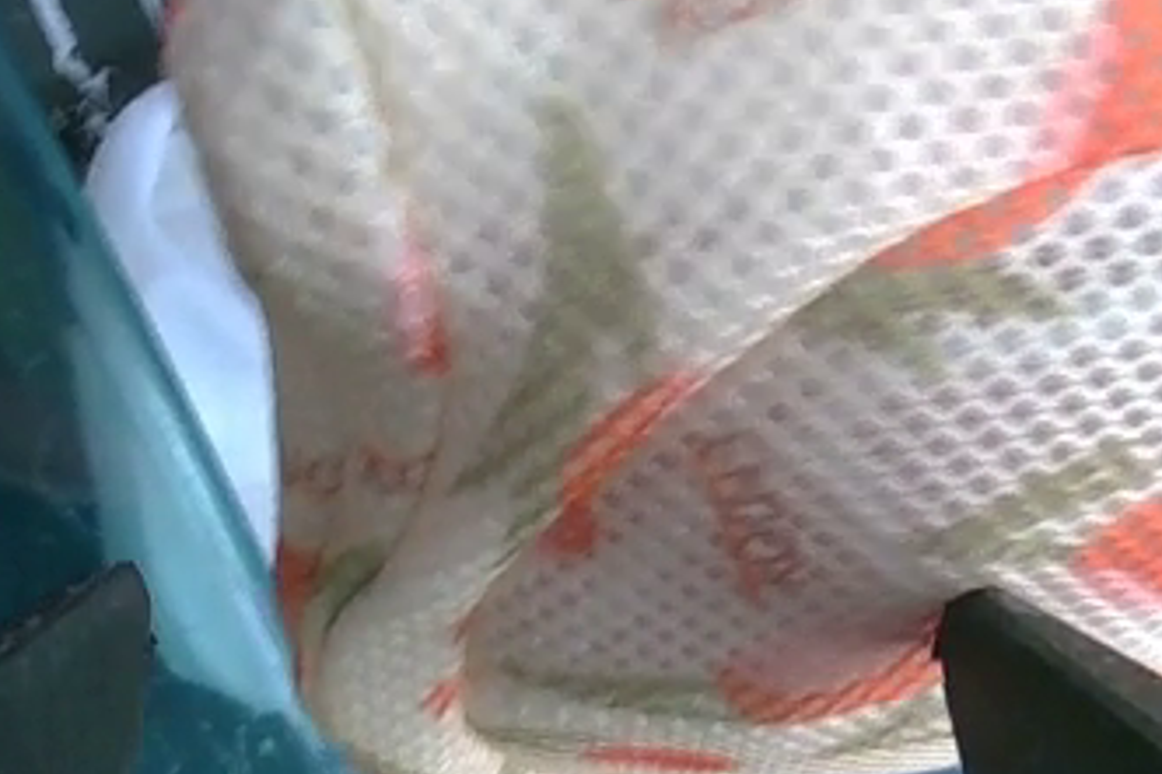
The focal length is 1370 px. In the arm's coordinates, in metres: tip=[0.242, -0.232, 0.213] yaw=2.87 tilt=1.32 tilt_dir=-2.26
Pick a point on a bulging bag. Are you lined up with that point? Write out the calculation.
Bulging bag: pixel (880, 96)
Where the gripper would land if lowered vertically: (551, 610)
Gap right in the image ≈ -0.026 m (measured in the arm's xy plane; from this camera angle, the point appears right of the landing spot)
Gap up in the image ≈ 0.037 m
Image right, in the arm's axes = (cos(yaw), sin(yaw)) = (cos(2.87), sin(2.87)) = (-0.963, 0.268)
Image up, in the arm's axes = (-sin(yaw), cos(yaw)) = (-0.268, -0.963)
Move = gap right × image right + gap up × image up = -0.026 × (-0.963, 0.268) + 0.037 × (-0.268, -0.963) = (0.015, -0.043) m
Target = tip + move = (0.242, -0.232) + (0.015, -0.043) = (0.257, -0.275) m
Length of the move = √(0.015² + (-0.043)²) = 0.046 m
Lined up (within 0.02 m)? 0.046 ≥ 0.02, so no
